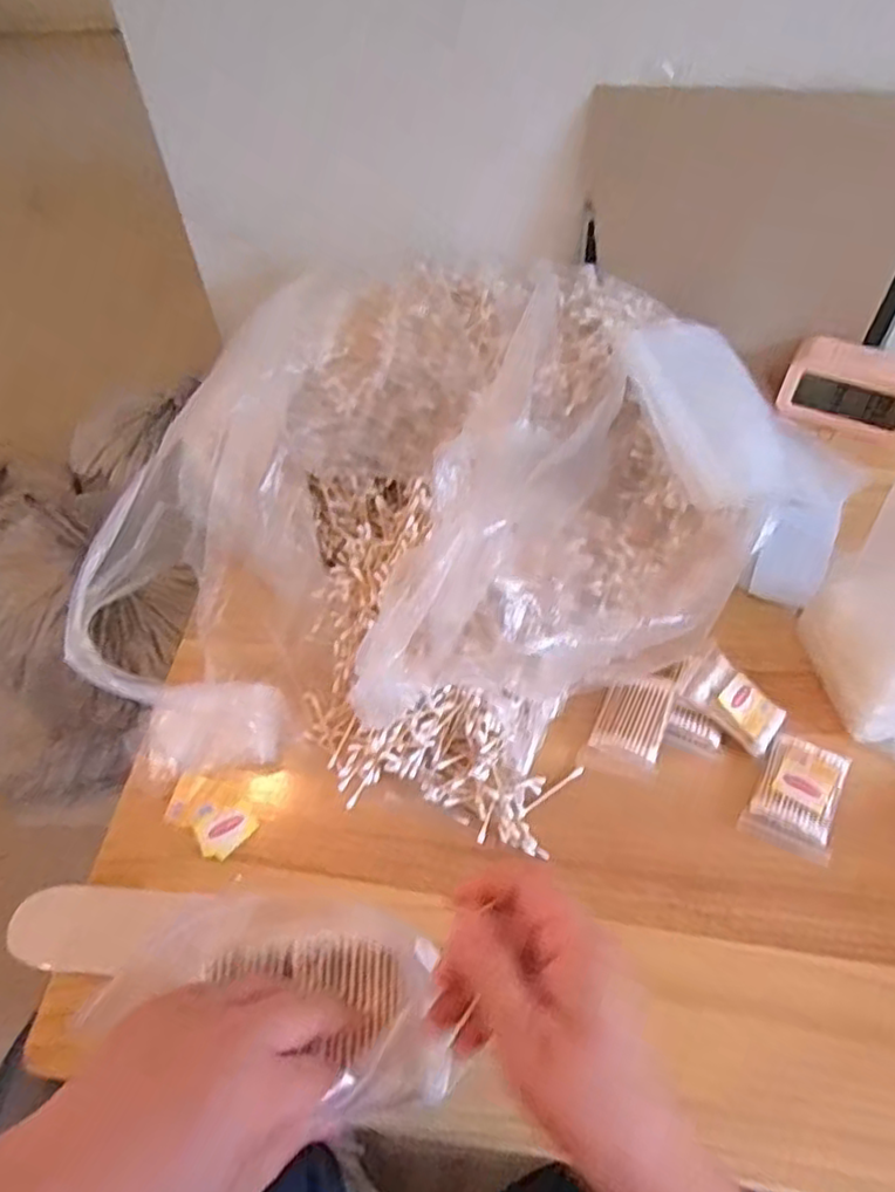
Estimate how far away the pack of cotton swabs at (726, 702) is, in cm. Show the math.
Edge pixels: (688, 663), (779, 731)
Physical size ≈ 9.3 cm
Apparent size = √((779 − 688)² + (731 − 663)²) = 114 px
Focal length ≈ 750 px
Distance = focal length × physical size / apparent size = 750 × 9.3 / 114 = 61.2 cm
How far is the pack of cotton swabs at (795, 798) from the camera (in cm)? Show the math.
Edge pixels: (822, 747), (779, 845)
Physical size ≈ 8.3 cm
Apparent size = √((822 − 779)² + (845 − 747)²) = 107 px
Distance = focal length × physical size / apparent size = 750 × 8.3 / 107 = 58.2 cm
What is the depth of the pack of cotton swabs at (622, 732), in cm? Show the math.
Edge pixels: (652, 677), (621, 774)
Physical size ≈ 8.3 cm
Apparent size = √((652 − 621)² + (774 − 677)²) = 102 px
Distance = focal length × physical size / apparent size = 750 × 8.3 / 102 = 61.0 cm
